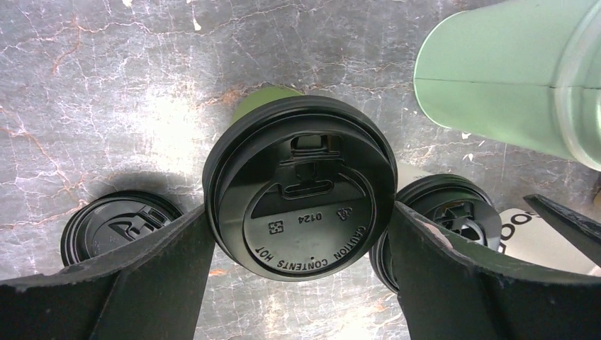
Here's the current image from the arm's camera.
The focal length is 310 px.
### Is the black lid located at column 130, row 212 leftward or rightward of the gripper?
Left.

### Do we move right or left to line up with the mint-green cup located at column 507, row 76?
Right.

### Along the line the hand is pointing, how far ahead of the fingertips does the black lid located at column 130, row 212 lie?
Around 1.8 in.

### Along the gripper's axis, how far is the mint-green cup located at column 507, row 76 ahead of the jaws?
Around 3.1 in.

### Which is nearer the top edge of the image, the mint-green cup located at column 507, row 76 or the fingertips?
The mint-green cup located at column 507, row 76.

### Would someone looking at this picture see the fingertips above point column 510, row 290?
Yes.

